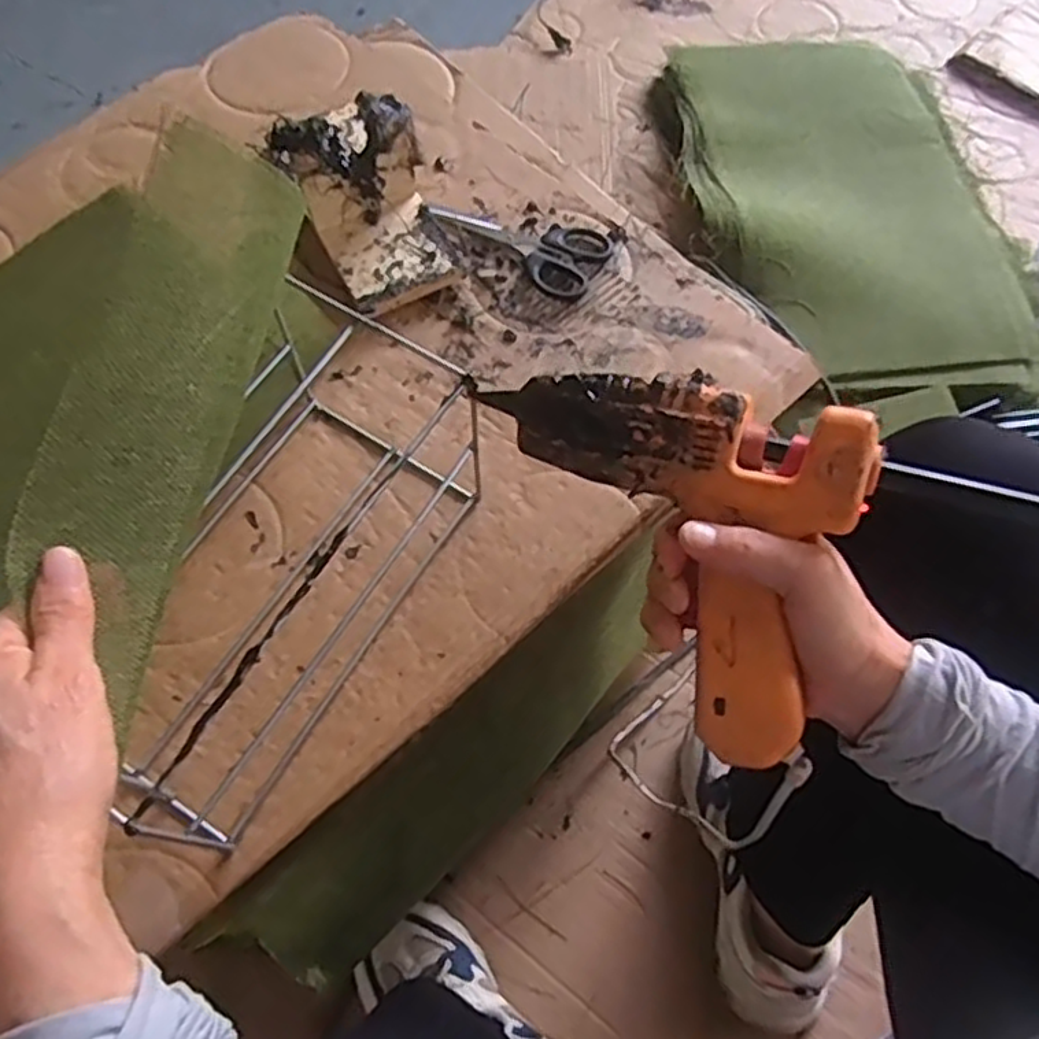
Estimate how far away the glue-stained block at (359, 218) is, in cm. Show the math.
Edge pixels: (329, 110), (394, 309)
Physical size across the view ≈ 14.4 cm
Apparent size = √((394 - 329)² + (309 - 110)²) = 209 px
Focal length ≈ 850 px
Depth = focal length × physical size / apparent size = 850 × 14.4 / 209 = 58.6 cm
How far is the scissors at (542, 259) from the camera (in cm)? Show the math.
Edge pixels: (426, 213), (613, 241)
Physical size across the view ≈ 14.0 cm
Apparent size = √((613 - 426)² + (241 - 213)²) = 189 px
Depth = focal length × physical size / apparent size = 850 × 14.0 / 189 = 63.0 cm
